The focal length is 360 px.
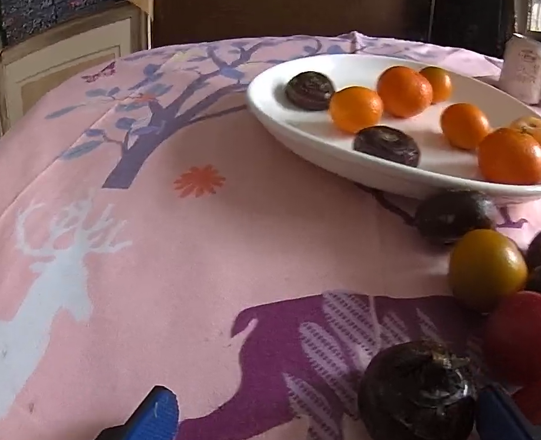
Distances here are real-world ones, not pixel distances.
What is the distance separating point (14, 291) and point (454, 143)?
0.993ft

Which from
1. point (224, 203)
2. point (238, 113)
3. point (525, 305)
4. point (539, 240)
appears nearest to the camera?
point (525, 305)

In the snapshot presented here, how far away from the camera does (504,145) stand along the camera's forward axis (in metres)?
0.185

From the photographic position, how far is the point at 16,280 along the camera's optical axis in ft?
0.557

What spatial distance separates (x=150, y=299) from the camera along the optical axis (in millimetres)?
158

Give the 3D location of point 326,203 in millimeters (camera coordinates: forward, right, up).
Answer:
(203, 31, 9)

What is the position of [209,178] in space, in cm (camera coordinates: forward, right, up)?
(22.8, -3.9, 2.7)

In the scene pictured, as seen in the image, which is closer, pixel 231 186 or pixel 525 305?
pixel 525 305

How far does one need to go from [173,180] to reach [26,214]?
0.112 meters

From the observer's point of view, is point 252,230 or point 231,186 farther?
point 231,186

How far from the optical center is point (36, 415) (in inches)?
4.46

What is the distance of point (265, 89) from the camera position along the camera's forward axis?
0.278 metres

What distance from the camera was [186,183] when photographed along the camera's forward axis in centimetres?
22.5

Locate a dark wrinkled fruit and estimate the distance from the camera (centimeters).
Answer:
(418, 408), 9.0 centimeters

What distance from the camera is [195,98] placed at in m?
0.343

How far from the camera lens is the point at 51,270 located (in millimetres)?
175

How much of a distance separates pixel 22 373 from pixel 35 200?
142 millimetres
